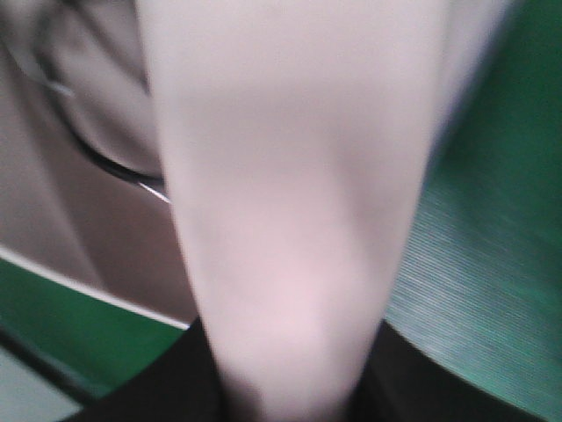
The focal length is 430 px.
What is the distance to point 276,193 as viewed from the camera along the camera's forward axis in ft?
0.226

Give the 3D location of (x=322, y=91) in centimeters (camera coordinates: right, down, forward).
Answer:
(0.6, -1.6, 6.4)

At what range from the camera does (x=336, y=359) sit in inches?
3.00

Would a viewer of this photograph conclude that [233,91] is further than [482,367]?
No

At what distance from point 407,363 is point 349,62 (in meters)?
0.052

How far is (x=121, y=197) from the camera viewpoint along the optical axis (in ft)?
0.542

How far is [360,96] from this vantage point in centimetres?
6.5

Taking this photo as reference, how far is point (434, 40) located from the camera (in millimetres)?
69

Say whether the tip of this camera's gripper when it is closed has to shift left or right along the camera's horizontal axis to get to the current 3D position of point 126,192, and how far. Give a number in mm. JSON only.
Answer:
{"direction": "left", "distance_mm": 58}

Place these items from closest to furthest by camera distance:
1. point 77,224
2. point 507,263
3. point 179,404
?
point 179,404
point 507,263
point 77,224

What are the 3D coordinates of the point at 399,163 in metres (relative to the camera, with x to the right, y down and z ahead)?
(0.019, -0.006, 0.072)

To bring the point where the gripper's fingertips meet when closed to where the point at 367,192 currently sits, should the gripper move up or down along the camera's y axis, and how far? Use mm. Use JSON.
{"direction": "up", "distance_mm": 31}

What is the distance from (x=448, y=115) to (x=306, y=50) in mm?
98

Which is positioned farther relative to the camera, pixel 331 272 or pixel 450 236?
pixel 450 236

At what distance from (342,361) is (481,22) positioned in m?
0.103

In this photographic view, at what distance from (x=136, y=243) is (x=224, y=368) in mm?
127

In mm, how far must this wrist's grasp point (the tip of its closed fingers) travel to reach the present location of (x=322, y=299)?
26

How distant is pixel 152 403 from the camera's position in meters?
0.062

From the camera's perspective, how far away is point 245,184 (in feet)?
0.225

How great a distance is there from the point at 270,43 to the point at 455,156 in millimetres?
98

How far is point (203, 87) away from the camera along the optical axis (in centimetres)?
6.5

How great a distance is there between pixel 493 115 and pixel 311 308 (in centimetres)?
8.6

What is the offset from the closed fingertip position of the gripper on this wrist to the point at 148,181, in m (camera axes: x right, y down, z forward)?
(-0.050, -0.036, 0.042)

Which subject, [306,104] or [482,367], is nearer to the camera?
[306,104]

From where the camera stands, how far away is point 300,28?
0.062 m

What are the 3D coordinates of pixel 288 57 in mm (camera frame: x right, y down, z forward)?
(1, -20, 63)

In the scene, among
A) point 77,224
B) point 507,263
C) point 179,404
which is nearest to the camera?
point 179,404
